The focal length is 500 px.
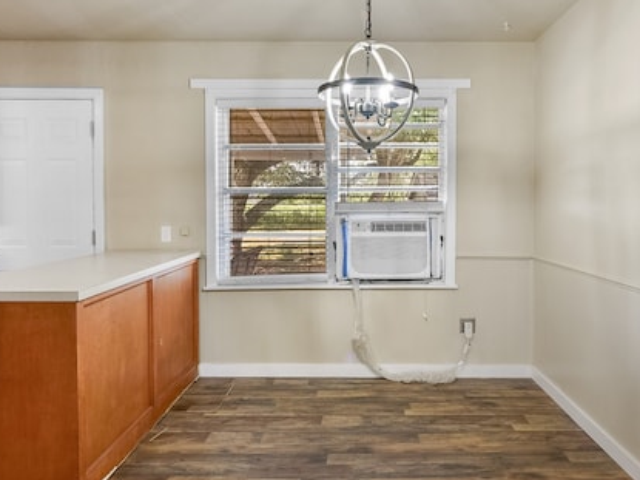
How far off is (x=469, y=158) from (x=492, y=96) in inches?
19.7

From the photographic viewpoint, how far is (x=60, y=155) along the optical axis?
155 inches

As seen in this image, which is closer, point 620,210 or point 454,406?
point 620,210

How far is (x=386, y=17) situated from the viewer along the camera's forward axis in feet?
10.5

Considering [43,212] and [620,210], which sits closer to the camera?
[620,210]

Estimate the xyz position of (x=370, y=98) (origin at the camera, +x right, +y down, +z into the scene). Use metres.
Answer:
(0.21, -0.57, 1.99)

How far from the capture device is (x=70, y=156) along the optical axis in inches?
155

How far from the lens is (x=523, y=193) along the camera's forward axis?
3673 millimetres

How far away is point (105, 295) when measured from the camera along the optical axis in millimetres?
2460

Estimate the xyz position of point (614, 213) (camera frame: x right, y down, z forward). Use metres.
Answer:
(1.52, -0.13, 2.43)

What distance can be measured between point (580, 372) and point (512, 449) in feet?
2.23

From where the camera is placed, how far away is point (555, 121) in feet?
10.5

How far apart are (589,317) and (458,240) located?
119 centimetres

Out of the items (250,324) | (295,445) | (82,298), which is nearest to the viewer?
(82,298)

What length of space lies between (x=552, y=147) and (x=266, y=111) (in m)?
2.12

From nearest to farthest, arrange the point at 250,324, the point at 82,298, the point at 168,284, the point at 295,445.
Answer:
the point at 82,298 < the point at 295,445 < the point at 168,284 < the point at 250,324

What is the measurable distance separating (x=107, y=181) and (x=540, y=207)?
3.24m

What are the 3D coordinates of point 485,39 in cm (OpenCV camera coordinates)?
(123, -149, 355)

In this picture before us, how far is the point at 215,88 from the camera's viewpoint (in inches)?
150

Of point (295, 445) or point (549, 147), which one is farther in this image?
point (549, 147)

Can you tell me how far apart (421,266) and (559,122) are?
1.41m

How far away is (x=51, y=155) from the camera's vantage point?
3950 mm

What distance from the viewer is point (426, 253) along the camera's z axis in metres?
3.76
